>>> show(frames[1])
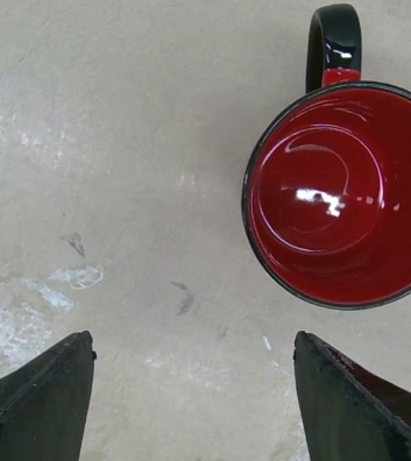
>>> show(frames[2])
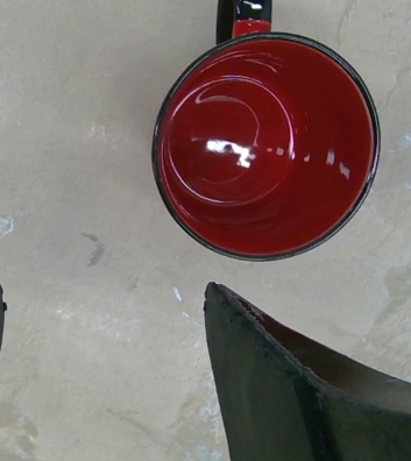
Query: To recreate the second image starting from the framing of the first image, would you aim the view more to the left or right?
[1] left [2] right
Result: 2
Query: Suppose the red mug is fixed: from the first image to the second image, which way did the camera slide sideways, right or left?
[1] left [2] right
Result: 2
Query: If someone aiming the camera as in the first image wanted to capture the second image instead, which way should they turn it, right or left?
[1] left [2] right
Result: 2
